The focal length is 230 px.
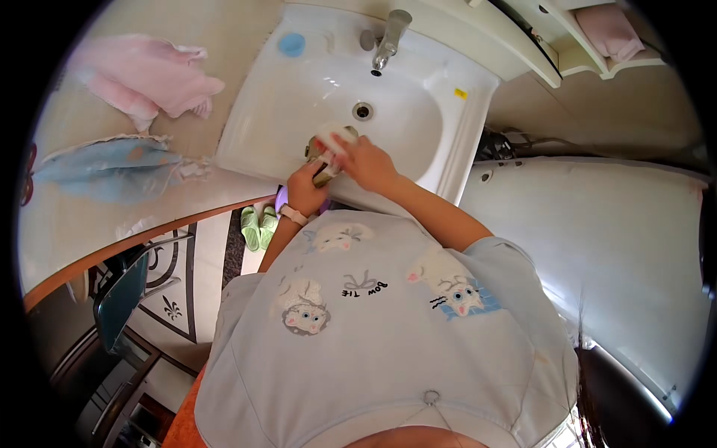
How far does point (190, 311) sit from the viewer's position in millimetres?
1370

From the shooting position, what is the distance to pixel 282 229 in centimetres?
38.0

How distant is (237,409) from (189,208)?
496mm

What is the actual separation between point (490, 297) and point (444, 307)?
6.0cm

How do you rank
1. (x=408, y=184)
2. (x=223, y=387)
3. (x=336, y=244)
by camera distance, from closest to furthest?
(x=223, y=387) < (x=336, y=244) < (x=408, y=184)

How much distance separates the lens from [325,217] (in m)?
0.410

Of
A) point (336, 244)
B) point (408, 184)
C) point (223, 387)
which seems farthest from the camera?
point (408, 184)

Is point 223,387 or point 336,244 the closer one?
point 223,387

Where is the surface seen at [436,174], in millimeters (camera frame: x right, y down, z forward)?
(167, -162, 542)

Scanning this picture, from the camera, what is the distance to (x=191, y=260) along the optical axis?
4.225 feet

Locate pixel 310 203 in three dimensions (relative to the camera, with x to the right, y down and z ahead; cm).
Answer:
(-10.5, -6.4, 39.8)

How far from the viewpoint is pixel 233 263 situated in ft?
4.316

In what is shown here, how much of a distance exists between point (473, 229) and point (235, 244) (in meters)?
1.409

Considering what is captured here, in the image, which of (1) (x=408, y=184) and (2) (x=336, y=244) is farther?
(1) (x=408, y=184)

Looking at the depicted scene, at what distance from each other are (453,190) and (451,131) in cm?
15.7

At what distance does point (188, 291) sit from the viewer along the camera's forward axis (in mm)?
1339

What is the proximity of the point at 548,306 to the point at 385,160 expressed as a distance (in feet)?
1.082

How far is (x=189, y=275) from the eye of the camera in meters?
1.315

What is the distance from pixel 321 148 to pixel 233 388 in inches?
15.72

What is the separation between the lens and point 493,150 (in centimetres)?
70.2

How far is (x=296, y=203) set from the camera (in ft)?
1.266

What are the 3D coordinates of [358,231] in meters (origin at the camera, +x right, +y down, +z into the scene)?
(-0.016, -0.010, 0.336)
